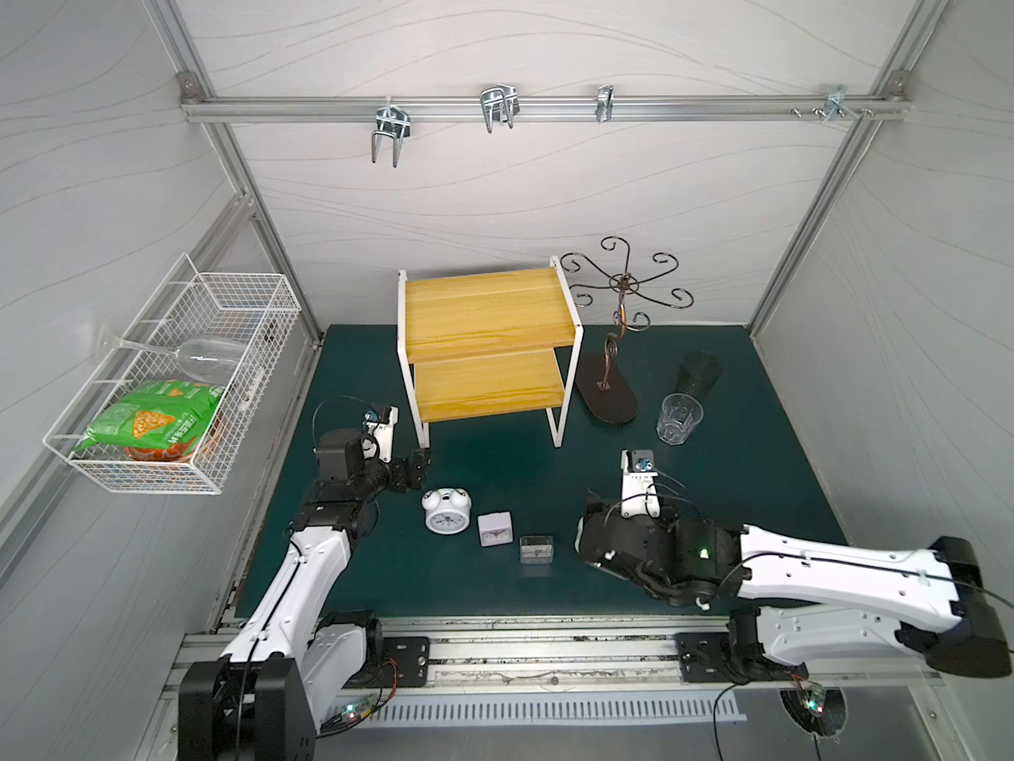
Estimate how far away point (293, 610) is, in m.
0.465
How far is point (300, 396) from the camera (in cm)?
115.4
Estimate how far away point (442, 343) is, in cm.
75.4
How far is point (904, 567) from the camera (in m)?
0.438
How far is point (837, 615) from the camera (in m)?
0.557
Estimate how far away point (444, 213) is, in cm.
100.7
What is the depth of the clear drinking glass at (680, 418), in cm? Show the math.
Endpoints: (675, 444), (685, 393)
Real size ≈ 11.3 cm
Apparent size = √((685 - 675)² + (444 - 393)²) = 52 px
Focal length ≈ 460 px
Depth = focal length × real size / apparent size = 460 × 11.3 / 52 = 100.0 cm
